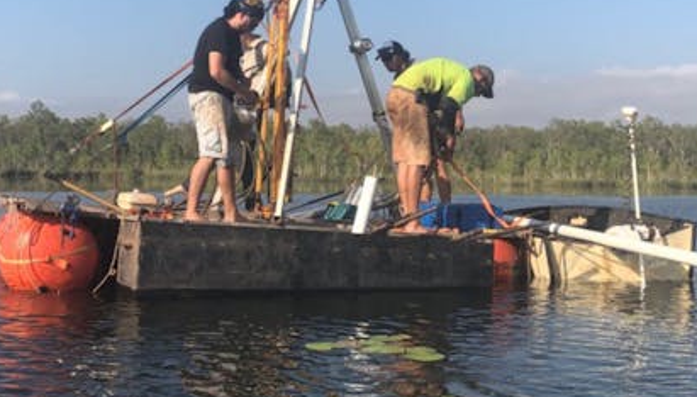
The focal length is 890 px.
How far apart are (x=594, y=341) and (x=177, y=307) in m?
4.94

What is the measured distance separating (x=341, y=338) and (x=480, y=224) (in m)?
5.73

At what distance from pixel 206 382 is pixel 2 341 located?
2712 mm

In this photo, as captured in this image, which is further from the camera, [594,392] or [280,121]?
[280,121]

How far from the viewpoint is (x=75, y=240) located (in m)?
11.5

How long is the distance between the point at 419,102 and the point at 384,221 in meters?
2.20

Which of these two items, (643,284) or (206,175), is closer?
(206,175)

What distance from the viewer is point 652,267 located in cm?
1479

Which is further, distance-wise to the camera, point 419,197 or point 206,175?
point 419,197

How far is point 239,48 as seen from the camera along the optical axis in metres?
11.5

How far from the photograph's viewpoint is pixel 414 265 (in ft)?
41.6

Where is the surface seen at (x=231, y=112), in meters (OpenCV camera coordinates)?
(-1.52, -1.12, 11.56)

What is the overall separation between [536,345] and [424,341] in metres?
1.20

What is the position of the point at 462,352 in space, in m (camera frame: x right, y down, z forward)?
(1.17, 1.58, 9.21)

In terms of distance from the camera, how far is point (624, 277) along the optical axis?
14.8m

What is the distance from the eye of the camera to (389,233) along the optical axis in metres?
12.6

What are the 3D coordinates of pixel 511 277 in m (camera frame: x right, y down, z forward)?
(2.56, 1.24, 14.09)

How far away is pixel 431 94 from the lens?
515 inches

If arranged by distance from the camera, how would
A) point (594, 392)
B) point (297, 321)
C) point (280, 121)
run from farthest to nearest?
point (280, 121) → point (297, 321) → point (594, 392)

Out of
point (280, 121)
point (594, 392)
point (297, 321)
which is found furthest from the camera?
point (280, 121)

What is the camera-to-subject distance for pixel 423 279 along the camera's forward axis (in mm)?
12784

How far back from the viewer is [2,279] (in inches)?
502

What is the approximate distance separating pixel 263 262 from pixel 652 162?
71.3 meters
